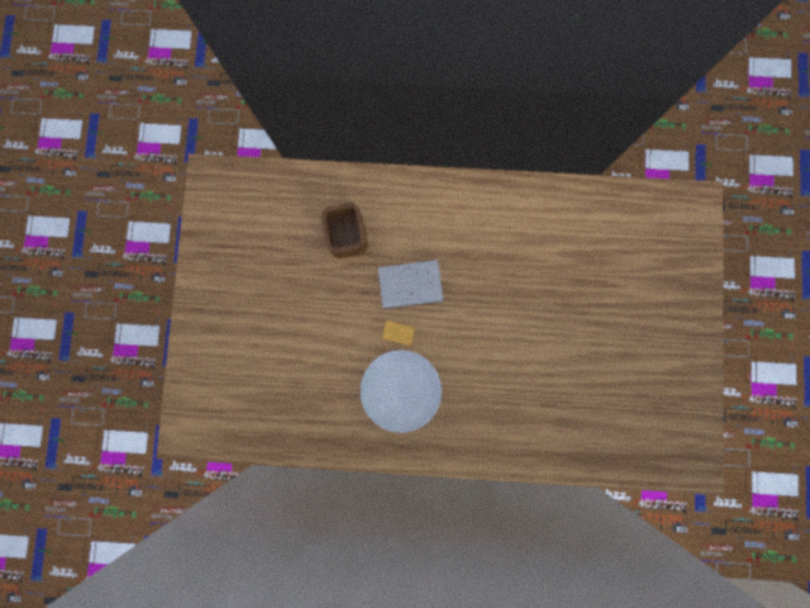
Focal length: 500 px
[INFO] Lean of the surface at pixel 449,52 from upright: 0 deg
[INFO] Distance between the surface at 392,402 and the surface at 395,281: 0.229 m
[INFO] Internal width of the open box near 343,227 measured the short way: 0.058 m
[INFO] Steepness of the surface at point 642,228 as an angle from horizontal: 0 deg
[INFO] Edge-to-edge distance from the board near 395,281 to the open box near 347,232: 0.043 m
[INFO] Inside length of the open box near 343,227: 0.072 m
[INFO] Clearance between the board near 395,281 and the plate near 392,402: 0.082 m
